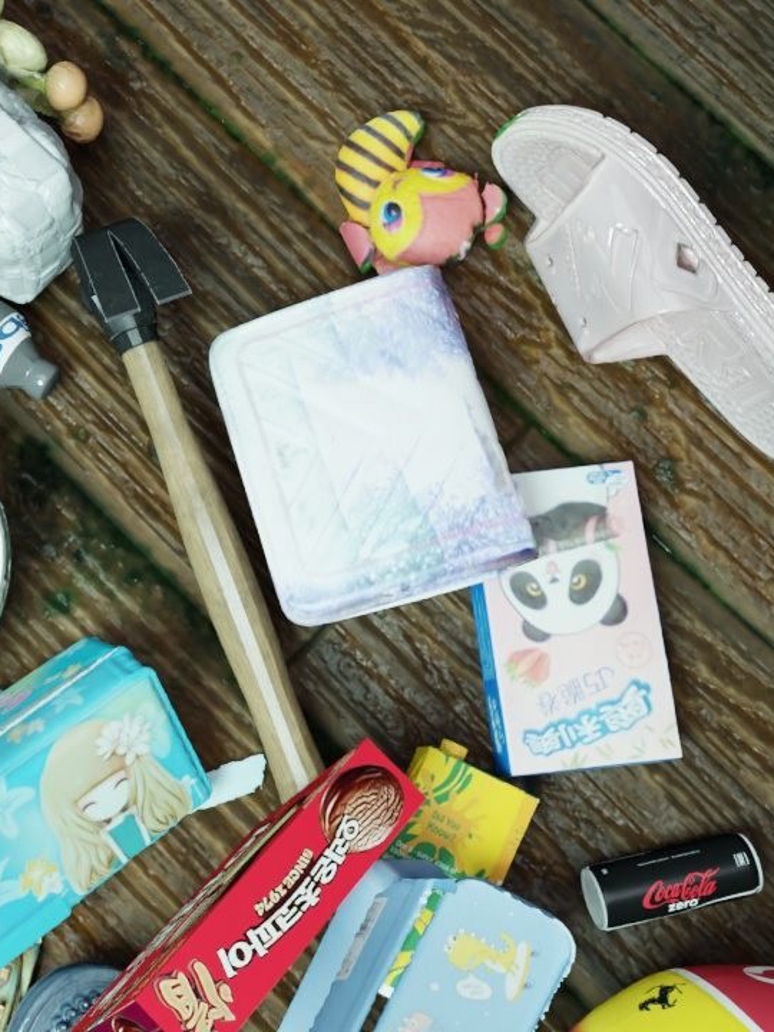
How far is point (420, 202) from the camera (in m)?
0.683
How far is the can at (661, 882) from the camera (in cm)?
65.1
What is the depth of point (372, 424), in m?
0.629
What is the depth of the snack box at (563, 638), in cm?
67.3
